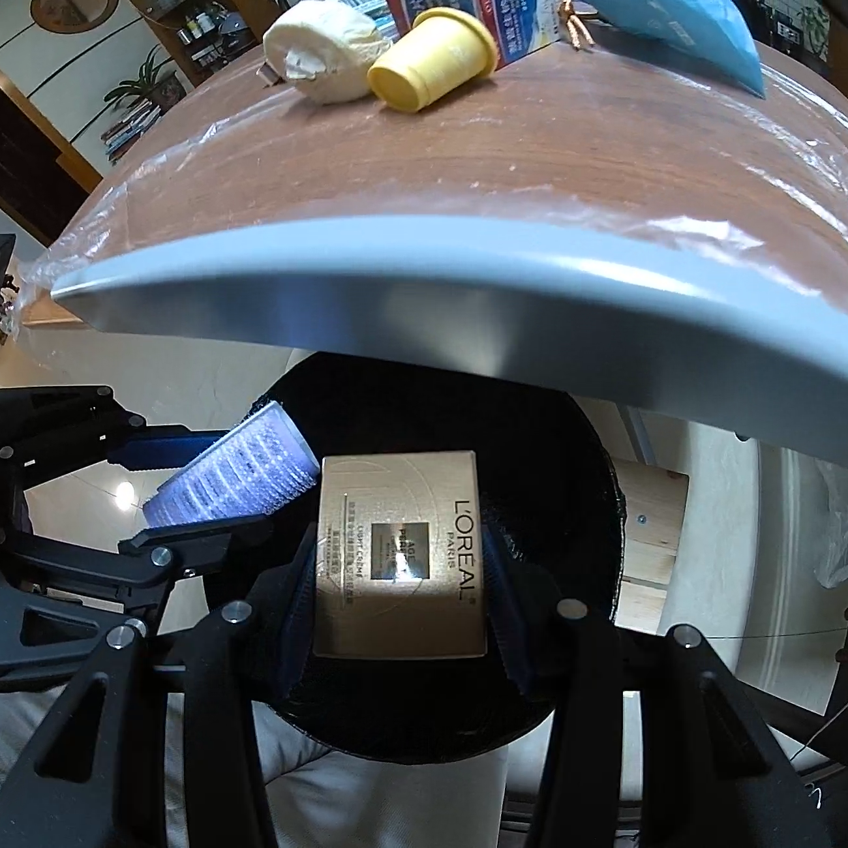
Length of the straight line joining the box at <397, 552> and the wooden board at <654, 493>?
About 38.0 cm
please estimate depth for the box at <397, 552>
About 10.2 cm
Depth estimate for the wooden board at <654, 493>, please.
About 36.9 cm
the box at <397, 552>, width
About 4.4 cm
